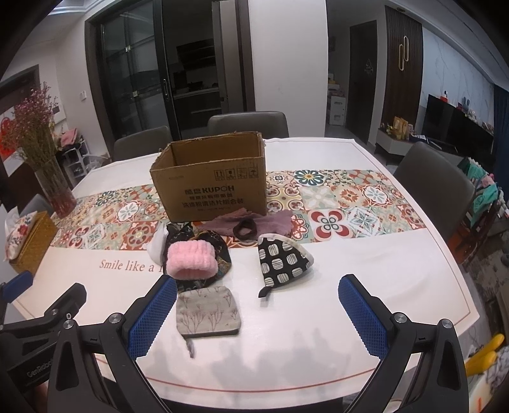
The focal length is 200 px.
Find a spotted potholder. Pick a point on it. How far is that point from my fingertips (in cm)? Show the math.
Where the fingertips would meet: at (259, 272), depth ≈ 12.9 cm
Spotted potholder: at (285, 260), depth ≈ 31.2 cm
Ahead = object depth − fingertip depth = 31.2 − 12.9 = 18.3 cm
Right of the fingertips ≈ 4.4 cm
Down from the fingertips ≈ 3.1 cm
Straight-line distance = √(ahead² + right² + down²) = √(18.3² + 4.4² + 3.1²) = 19.1 cm
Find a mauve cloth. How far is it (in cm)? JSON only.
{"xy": [278, 222], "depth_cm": 41.9}
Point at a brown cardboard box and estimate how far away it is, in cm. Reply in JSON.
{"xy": [204, 178], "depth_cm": 36.4}
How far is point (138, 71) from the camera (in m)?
1.15
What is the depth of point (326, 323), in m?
0.26
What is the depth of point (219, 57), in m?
1.28
